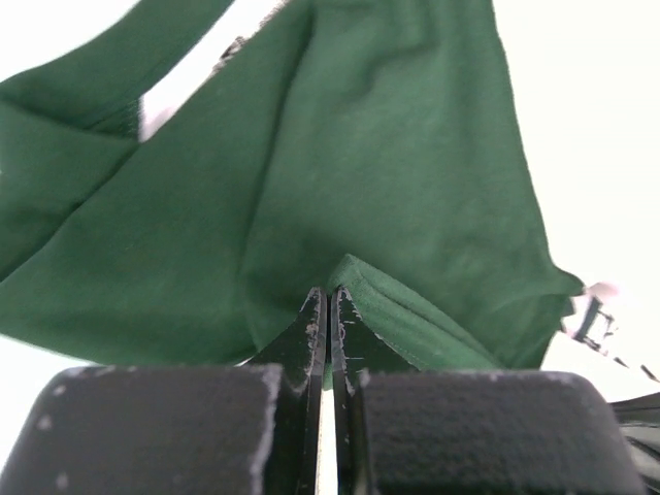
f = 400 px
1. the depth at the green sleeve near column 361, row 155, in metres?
about 0.189 metres
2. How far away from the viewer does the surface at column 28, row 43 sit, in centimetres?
about 13.6 centimetres
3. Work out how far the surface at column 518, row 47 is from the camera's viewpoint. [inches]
about 8.5 inches
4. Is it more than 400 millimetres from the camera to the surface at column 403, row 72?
no
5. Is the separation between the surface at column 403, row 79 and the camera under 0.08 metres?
no
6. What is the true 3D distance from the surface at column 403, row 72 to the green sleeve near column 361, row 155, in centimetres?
about 4.3 centimetres
